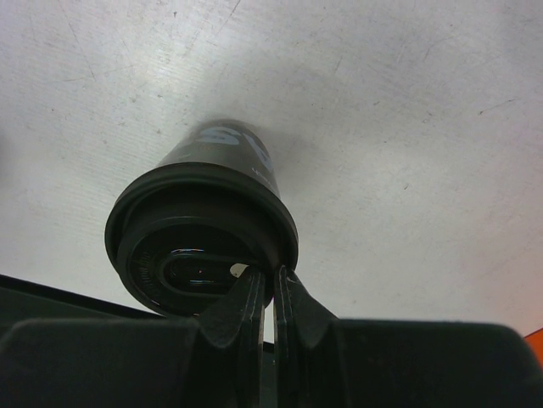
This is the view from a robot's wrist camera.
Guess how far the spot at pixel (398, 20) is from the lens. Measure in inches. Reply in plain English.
The range from the camera to the spot at pixel (398, 20) is 7.4 inches.

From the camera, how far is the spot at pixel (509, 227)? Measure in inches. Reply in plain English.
The spot at pixel (509, 227) has a depth from the camera of 11.0 inches.

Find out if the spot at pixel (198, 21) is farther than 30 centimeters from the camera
Nope

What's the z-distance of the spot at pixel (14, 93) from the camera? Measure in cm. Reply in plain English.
Along the camera's viewing axis, the spot at pixel (14, 93) is 21.3 centimeters out.

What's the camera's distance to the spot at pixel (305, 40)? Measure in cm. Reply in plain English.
Seen from the camera, the spot at pixel (305, 40) lies at a depth of 19.5 centimeters.

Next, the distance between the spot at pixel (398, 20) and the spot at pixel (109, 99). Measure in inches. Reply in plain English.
The spot at pixel (109, 99) lies at a distance from the spot at pixel (398, 20) of about 7.2 inches.

